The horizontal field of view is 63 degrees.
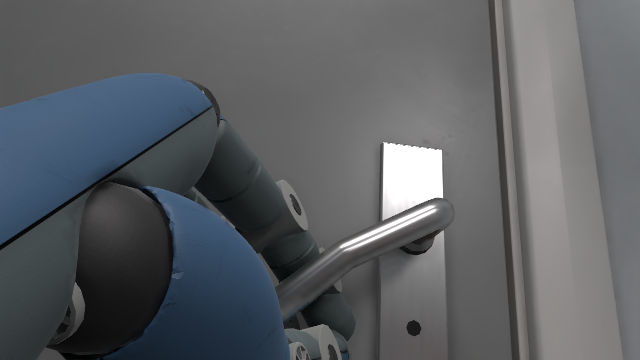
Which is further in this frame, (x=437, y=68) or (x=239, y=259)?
(x=437, y=68)

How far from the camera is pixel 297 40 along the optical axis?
0.359 m

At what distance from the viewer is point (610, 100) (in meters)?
0.378

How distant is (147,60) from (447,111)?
20.0 centimetres

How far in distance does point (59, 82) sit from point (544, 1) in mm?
338

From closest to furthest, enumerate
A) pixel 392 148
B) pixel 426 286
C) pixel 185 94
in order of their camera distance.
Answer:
pixel 185 94 < pixel 426 286 < pixel 392 148

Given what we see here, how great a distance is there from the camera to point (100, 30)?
13.29 inches

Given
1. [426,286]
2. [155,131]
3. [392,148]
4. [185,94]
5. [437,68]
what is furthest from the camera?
[437,68]

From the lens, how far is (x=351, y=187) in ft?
1.076

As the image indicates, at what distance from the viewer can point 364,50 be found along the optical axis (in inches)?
14.39

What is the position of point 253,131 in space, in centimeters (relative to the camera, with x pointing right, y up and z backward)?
(-4.2, 3.0, -33.0)

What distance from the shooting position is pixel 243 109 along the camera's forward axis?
0.335m

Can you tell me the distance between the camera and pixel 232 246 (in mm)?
131

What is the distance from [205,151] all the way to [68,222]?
0.074 metres

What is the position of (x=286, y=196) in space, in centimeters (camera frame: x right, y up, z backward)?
(-1.5, -0.8, -24.4)

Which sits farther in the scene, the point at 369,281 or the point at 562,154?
the point at 562,154

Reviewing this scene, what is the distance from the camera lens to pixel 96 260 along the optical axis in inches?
4.11

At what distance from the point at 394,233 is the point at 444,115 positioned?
0.135 meters

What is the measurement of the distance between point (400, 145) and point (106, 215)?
250mm

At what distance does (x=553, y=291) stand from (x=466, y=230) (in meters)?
0.060

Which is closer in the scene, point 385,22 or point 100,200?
point 100,200

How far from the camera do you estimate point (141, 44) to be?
339mm

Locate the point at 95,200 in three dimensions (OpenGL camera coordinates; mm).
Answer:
(-48, -4, -112)
